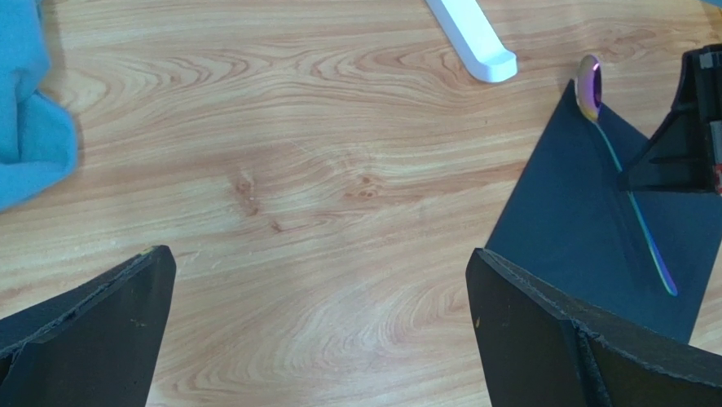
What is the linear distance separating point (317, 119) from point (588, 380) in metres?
0.34

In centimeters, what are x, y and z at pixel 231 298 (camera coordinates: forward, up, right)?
(35.0, -6.3, -8.7)

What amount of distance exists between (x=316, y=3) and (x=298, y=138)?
11.8cm

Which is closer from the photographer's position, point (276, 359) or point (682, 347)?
point (682, 347)

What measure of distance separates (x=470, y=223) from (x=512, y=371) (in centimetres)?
31.2

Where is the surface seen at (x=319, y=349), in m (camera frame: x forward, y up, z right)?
(0.362, -0.100, -0.029)

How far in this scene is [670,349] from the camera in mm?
85

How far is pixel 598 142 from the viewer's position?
48.7cm

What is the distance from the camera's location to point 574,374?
0.09 meters

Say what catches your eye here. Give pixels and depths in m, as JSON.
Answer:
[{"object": "wood table", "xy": [283, 144], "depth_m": 0.387}]

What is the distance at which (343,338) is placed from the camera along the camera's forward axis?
1.212 feet

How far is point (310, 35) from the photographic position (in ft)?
1.36

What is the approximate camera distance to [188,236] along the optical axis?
0.35 meters

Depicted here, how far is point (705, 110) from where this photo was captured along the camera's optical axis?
0.38 m

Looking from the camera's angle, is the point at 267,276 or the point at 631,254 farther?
the point at 631,254

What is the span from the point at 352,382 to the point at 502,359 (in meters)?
0.26

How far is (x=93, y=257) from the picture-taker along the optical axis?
326 mm

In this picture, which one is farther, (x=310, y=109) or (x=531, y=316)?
(x=310, y=109)
